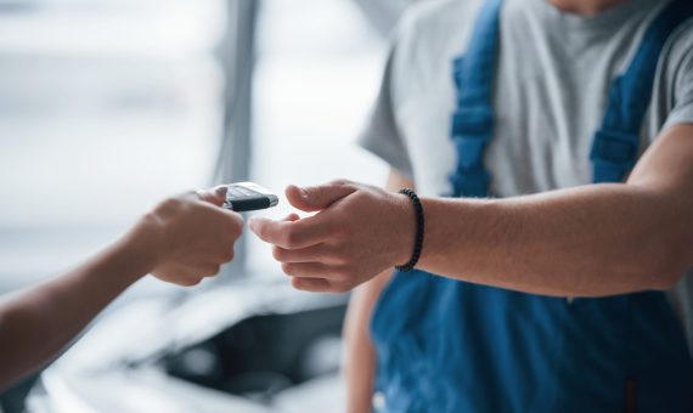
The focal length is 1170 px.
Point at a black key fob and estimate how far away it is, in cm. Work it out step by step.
Pixel: (248, 197)
Edges: (226, 196), (279, 199)
Size in pixels = √((279 − 226)² + (199 − 196)²) = 53 px
True size ≈ 4.6 cm
Distance = focal length × true size / size in pixels = 1170 × 4.6 / 53 = 101.5 cm
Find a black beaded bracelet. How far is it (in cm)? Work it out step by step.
Pixel: (417, 231)
Edges: (412, 269), (415, 192)
Size in pixels = √((415 − 412)² + (269 − 192)²) = 77 px
True size ≈ 6.9 cm
Distance = focal length × true size / size in pixels = 1170 × 6.9 / 77 = 104.8 cm
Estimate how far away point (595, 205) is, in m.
1.074
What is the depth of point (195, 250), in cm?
100.8
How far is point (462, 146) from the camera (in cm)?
124.7
